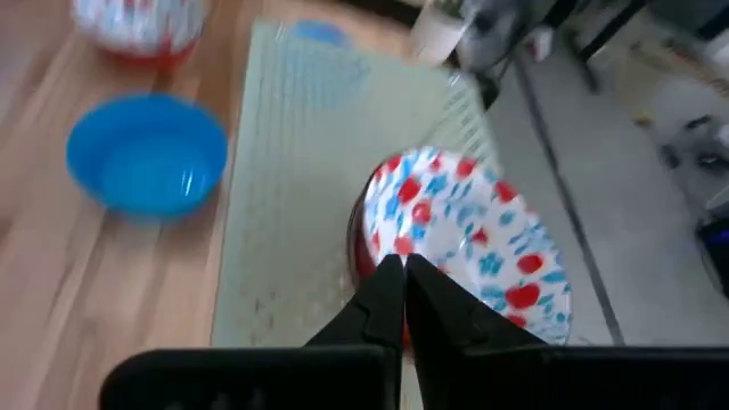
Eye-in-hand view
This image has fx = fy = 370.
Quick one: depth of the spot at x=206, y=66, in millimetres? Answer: Looks like 447 mm.
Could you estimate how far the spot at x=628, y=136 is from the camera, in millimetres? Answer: Estimated at 2776 mm.
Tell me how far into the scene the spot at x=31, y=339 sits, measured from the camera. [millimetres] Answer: I'd estimate 260 mm.
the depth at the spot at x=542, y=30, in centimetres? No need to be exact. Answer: Looks like 290 cm.
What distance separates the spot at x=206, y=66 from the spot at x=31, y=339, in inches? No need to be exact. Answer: About 13 in.
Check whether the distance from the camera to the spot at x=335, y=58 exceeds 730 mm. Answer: no
